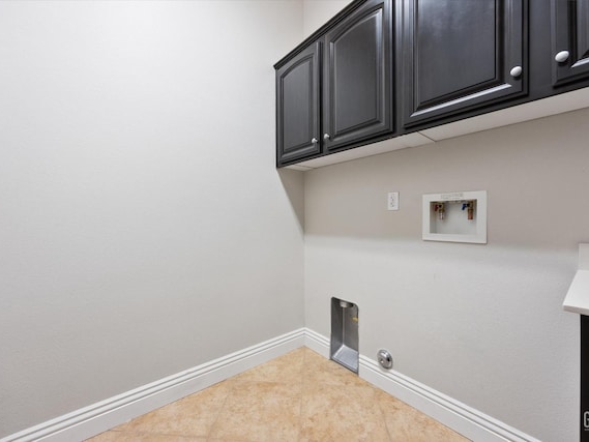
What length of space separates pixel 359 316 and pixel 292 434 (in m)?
0.76

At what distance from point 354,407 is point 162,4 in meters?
2.48

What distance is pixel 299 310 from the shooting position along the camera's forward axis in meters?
2.12

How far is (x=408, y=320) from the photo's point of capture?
148cm

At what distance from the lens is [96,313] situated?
1.29 meters

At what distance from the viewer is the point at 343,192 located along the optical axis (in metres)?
1.84

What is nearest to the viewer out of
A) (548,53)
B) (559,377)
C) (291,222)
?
(548,53)

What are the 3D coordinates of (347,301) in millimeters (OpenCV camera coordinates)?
(371, 566, 1828)

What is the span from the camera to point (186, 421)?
135 cm

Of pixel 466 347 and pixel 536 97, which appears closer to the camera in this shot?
pixel 536 97

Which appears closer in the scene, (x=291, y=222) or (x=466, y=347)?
(x=466, y=347)

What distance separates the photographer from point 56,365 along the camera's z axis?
3.93ft

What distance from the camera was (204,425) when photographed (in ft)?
4.32

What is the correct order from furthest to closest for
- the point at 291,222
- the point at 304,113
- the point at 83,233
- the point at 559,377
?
the point at 291,222
the point at 304,113
the point at 83,233
the point at 559,377

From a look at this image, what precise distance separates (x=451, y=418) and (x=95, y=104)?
2.34 m

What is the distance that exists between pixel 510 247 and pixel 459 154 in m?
0.48

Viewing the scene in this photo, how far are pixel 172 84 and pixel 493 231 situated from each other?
6.00ft

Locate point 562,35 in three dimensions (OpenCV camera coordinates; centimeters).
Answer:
(80, -55, 78)

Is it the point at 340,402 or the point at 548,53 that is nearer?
the point at 548,53

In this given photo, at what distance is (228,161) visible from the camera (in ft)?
5.62

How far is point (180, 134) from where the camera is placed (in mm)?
1529

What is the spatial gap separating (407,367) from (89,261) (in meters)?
1.78

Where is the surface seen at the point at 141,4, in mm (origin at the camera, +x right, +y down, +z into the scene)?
(-824, -1165, 1395)
